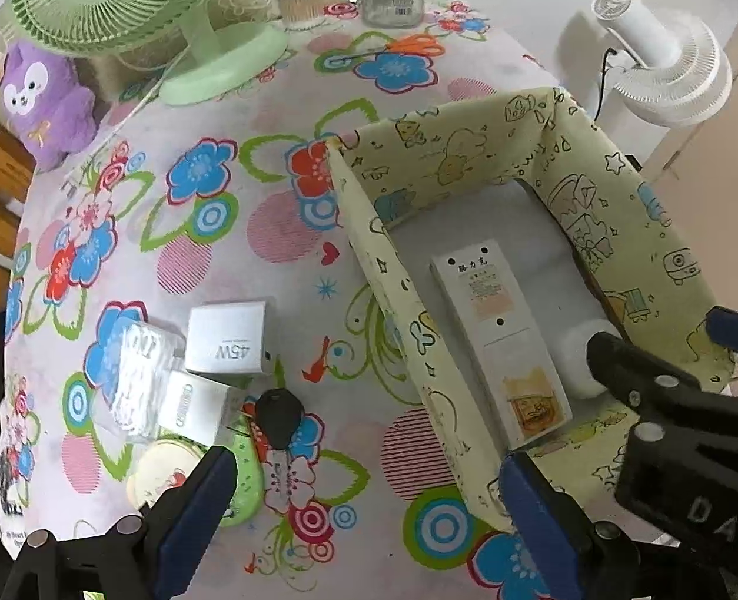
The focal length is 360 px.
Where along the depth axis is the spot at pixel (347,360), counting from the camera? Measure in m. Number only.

0.230

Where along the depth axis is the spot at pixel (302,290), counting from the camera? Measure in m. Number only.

0.249

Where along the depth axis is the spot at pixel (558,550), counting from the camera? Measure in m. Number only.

0.061

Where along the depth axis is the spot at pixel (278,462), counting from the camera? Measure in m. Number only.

0.208

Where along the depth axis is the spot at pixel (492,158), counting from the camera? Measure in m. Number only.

0.215

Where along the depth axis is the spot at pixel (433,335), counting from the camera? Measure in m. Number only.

0.130

